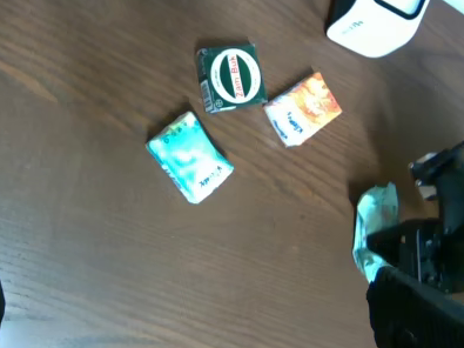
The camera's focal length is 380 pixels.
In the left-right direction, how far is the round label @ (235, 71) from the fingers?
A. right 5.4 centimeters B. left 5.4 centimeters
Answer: A. right 5.4 centimeters
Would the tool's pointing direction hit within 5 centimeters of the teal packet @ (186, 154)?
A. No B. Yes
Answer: A. No
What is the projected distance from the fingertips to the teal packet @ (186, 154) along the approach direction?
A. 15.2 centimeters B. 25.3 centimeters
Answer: B. 25.3 centimeters
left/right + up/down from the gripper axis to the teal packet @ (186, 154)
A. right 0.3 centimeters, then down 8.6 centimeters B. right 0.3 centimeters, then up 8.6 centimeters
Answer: A. right 0.3 centimeters, then down 8.6 centimeters
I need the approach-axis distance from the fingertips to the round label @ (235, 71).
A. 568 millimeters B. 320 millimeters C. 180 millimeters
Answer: B. 320 millimeters
